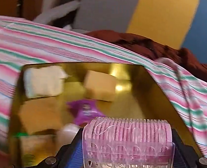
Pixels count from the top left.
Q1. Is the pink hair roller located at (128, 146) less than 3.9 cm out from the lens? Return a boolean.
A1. false

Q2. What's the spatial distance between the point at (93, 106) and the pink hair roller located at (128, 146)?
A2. The segment joining the point at (93, 106) and the pink hair roller located at (128, 146) has a length of 16.2 cm.

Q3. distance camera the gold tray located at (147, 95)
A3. Judging by eye, the gold tray located at (147, 95) is 33.5 cm from the camera.

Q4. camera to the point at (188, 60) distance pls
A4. Judging by eye, the point at (188, 60) is 72.2 cm from the camera.

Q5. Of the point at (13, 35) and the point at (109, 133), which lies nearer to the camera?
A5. From the camera's viewpoint, the closer of the point at (13, 35) and the point at (109, 133) is the point at (109, 133).

